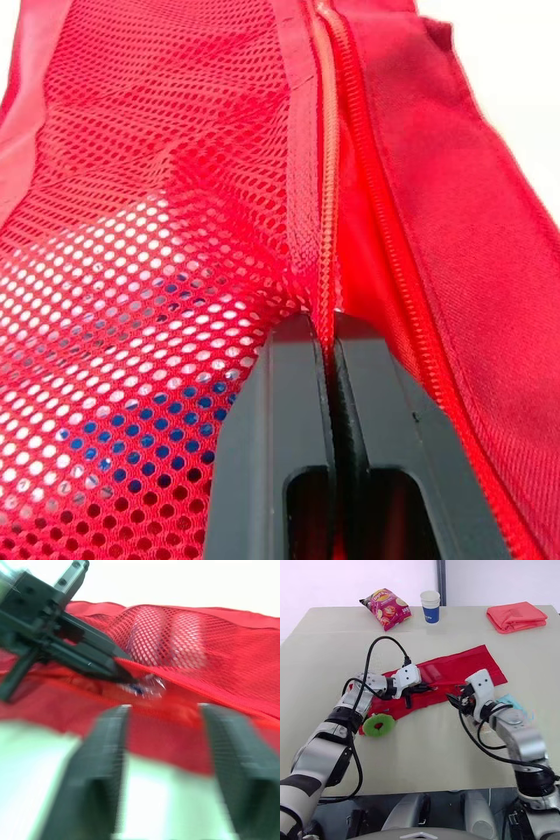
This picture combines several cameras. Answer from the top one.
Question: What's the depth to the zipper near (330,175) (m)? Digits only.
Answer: 0.105

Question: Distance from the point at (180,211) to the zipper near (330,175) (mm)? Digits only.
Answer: 40

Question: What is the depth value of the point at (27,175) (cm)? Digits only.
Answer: 14.9

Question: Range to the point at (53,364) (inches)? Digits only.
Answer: 4.2

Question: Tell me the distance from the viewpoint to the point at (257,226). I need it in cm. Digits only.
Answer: 10.9

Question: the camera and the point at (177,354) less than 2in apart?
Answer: no

